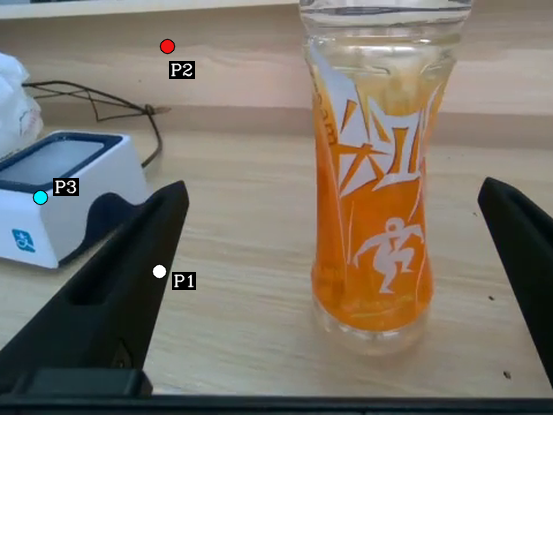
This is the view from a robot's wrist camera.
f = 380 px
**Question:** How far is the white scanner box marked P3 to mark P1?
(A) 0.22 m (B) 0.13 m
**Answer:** (A) 0.22 m

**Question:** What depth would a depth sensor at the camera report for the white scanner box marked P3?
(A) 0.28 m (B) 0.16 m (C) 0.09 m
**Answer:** (A) 0.28 m

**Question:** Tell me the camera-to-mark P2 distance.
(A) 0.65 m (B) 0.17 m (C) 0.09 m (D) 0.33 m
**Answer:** (A) 0.65 m

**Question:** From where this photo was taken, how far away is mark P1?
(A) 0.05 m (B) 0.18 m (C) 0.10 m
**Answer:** (C) 0.10 m

